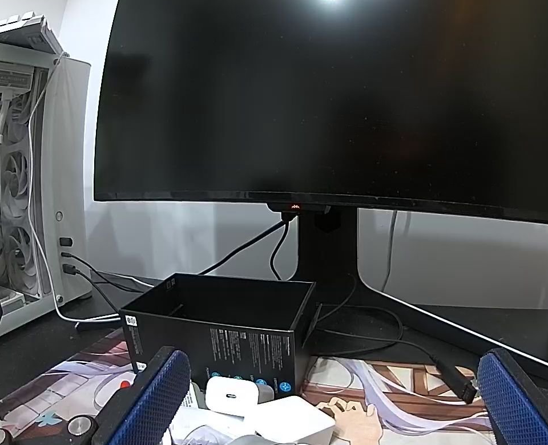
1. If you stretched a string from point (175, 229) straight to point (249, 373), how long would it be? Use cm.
Around 59.4 cm
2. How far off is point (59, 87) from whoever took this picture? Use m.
Around 0.450 m
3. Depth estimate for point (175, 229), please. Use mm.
Around 824 mm
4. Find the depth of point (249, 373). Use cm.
Around 28.1 cm
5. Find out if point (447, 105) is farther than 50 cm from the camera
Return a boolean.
False
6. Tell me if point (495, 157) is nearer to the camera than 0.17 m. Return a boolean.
False
